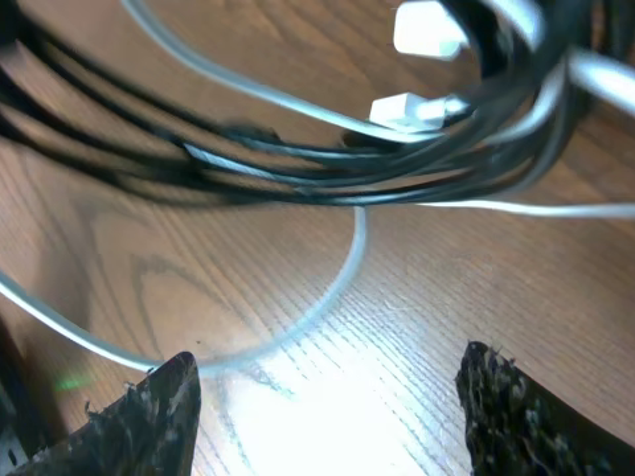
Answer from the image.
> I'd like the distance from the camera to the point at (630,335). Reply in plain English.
The camera sees the point at (630,335) at a depth of 20.4 cm.
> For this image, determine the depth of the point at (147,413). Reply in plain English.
From the look of it, the point at (147,413) is 7.2 cm from the camera.
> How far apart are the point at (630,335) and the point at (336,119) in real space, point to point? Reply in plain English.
The point at (630,335) and the point at (336,119) sit about 20.6 cm from each other.
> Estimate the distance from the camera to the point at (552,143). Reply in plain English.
From the lens, the point at (552,143) is about 22.9 cm away.
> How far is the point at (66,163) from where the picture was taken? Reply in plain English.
The distance between the lens and the point at (66,163) is 41.9 cm.
